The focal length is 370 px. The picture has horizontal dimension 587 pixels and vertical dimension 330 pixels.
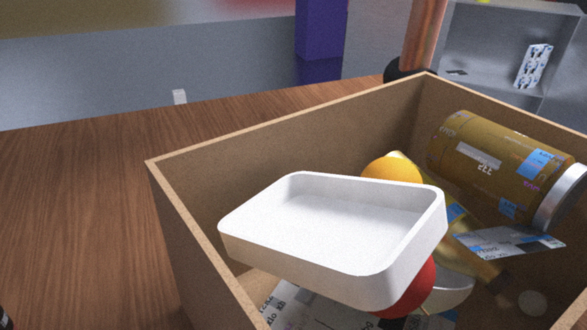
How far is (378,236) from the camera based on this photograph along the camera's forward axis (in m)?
0.309

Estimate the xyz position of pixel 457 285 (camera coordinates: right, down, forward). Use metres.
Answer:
(0.192, 0.142, 0.434)

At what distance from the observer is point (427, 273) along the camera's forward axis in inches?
11.79

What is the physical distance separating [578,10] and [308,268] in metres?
1.641

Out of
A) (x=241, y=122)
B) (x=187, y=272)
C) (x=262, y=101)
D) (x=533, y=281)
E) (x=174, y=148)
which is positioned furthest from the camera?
(x=262, y=101)

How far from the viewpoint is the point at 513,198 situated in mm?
365

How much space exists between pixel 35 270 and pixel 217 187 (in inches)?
12.34

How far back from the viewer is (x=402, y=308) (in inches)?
11.72

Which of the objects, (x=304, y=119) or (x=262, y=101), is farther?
(x=262, y=101)

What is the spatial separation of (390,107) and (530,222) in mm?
222

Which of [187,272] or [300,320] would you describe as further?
[300,320]

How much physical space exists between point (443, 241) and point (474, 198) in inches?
6.34

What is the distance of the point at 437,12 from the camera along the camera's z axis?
2.298ft

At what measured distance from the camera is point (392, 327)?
0.426 metres

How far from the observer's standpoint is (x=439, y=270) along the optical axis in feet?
1.543

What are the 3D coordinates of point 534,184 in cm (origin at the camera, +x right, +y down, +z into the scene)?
(22.8, 1.9, 35.1)

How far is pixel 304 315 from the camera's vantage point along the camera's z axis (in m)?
0.436
